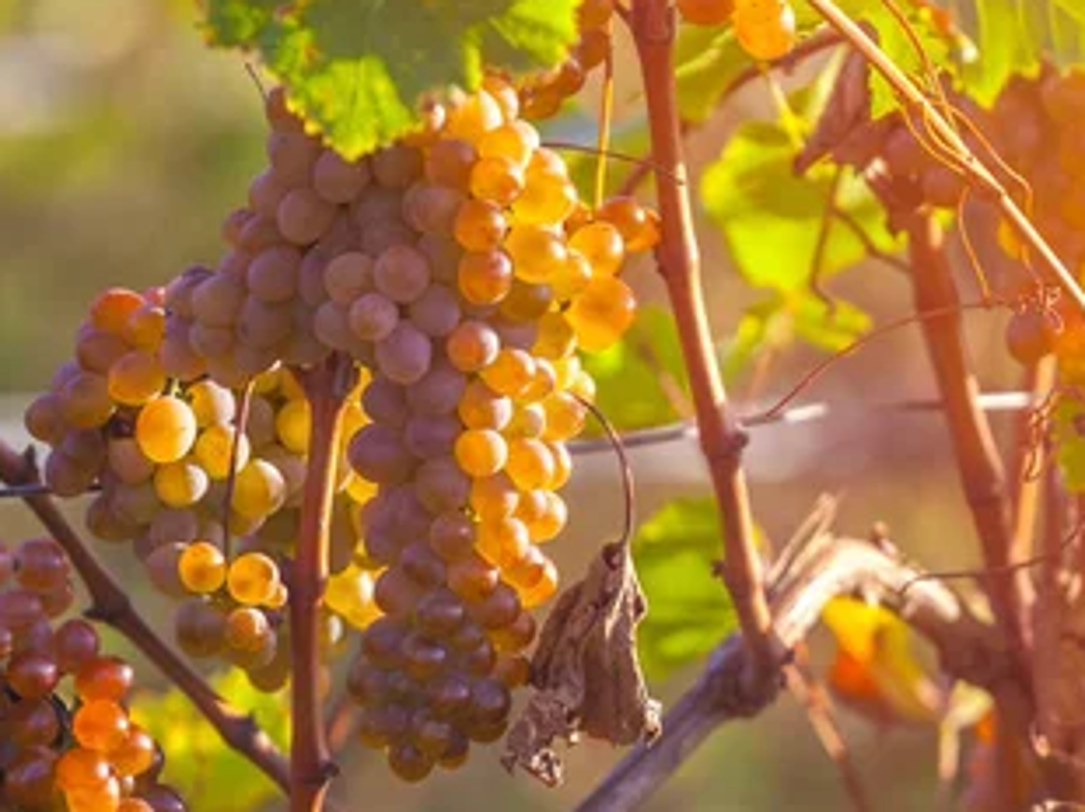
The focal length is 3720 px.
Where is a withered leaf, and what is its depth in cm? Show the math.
Location: (586, 670)
Edges: (547, 782), (628, 551)
Apparent span = √((628 - 547)² + (782 - 551)²) = 245 px
True span ≈ 6.3 cm
Distance from the camera = focal length · true span / apparent span = 3720 · 6.3 / 245 = 95.7 cm
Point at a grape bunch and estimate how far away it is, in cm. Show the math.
Location: (414, 421)
Edges: (246, 666), (505, 85)
Apparent span = √((505 - 246)² + (666 - 85)²) = 636 px
True span ≈ 16.1 cm
Distance from the camera = focal length · true span / apparent span = 3720 · 16.1 / 636 = 94.2 cm
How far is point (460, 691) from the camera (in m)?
0.941
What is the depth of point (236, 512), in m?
0.988
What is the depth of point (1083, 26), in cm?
90.4
